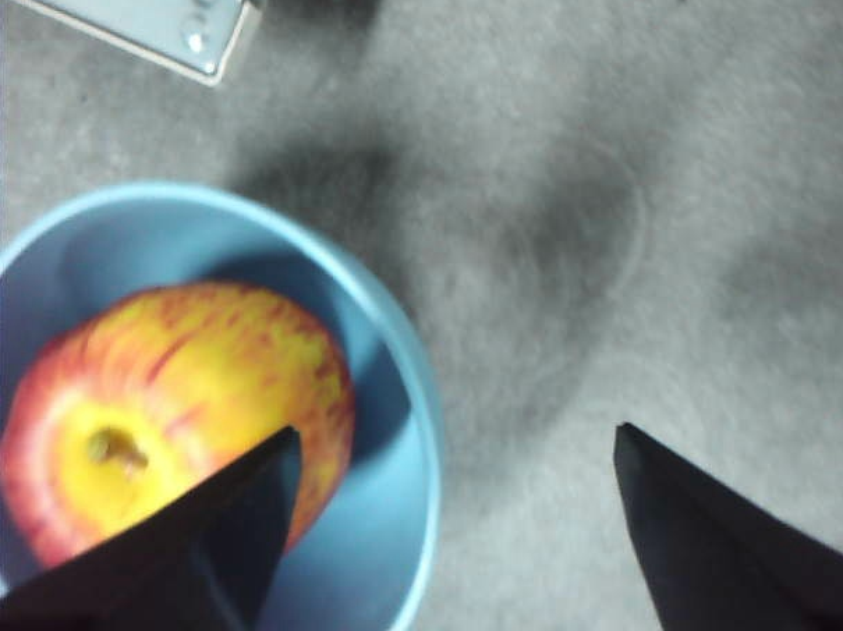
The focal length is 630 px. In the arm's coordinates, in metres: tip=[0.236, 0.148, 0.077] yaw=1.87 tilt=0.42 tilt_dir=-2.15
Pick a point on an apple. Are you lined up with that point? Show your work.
Apple: at (152, 394)
Going straight down, the gripper lands at: (511, 392)
Gap right in the picture ≈ -0.058 m
Gap up in the picture ≈ 0.009 m
Picture right, in the arm's axes = (cos(yaw), sin(yaw)) = (cos(1.87), sin(1.87)) = (-0.295, 0.956)
Picture up, in the arm's axes = (-sin(yaw), cos(yaw)) = (-0.956, -0.295)
Move = gap right × picture right + gap up × picture up = -0.058 × (-0.295, 0.956) + 0.009 × (-0.956, -0.295) = (0.009, -0.058) m
Goal = tip + move = (0.236, 0.148) + (0.009, -0.058) = (0.245, 0.090) m
Distance to move = √(0.009² + (-0.058)²) = 0.059 m
Lined up (within 0.02 m)? 0.059 ≥ 0.02, so no
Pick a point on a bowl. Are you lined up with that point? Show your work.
Bowl: at (356, 575)
Going straight down, the gripper lands at: (511, 392)
Gap right in the picture ≈ -0.034 m
Gap up in the picture ≈ -0.044 m
Picture right, in the arm's axes = (cos(yaw), sin(yaw)) = (cos(1.87), sin(1.87)) = (-0.295, 0.956)
Picture up, in the arm's axes = (-sin(yaw), cos(yaw)) = (-0.956, -0.295)
Move = gap right × picture right + gap up × picture up = -0.034 × (-0.295, 0.956) + (-0.044) × (-0.956, -0.295) = (0.052, -0.020) m
Goal = tip + move = (0.236, 0.148) + (0.052, -0.020) = (0.288, 0.128) m
Distance to move = √(0.052² + (-0.020)²) = 0.056 m
Lined up (within 0.02 m)? 0.056 ≥ 0.02, so no
